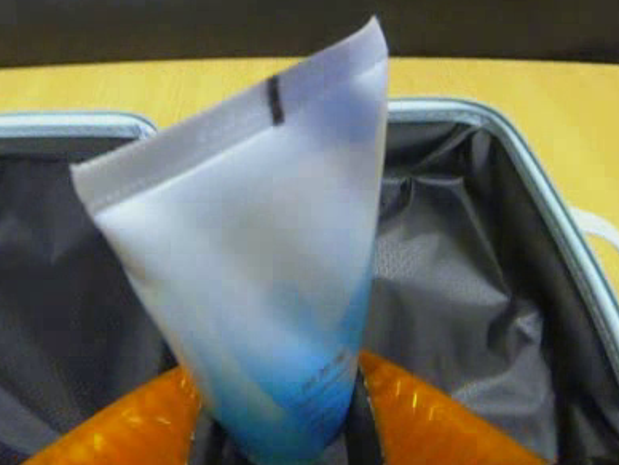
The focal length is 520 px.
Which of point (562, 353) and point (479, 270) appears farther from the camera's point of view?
point (479, 270)

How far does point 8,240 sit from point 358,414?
0.245 meters

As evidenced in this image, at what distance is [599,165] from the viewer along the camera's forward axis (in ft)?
1.296

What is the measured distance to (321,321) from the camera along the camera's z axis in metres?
0.089

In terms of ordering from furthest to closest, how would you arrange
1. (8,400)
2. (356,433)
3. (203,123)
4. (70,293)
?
(70,293) → (8,400) → (356,433) → (203,123)

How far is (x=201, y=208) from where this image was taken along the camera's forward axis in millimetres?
62

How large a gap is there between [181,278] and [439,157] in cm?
30.2

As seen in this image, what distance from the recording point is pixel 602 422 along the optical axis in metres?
0.206

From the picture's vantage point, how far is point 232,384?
0.094 metres

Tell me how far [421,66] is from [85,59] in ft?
1.130

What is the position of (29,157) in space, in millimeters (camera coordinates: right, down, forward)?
(-191, -51, 303)

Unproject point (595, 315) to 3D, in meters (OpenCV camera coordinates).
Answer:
(0.144, 0.054, 0.226)

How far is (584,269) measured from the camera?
0.240 meters

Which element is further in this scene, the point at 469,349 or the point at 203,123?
the point at 469,349

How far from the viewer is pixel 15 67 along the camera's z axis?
0.439 meters

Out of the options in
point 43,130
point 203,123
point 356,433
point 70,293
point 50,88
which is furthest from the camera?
point 50,88

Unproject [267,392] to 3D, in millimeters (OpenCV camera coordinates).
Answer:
(-8, 37, 98)

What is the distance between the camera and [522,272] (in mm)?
281

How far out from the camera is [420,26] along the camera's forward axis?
44.6cm

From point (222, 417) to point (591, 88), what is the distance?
0.533m

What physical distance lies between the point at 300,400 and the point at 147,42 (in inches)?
17.21

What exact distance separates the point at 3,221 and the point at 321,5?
13.40 inches

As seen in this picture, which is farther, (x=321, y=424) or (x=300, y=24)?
(x=300, y=24)
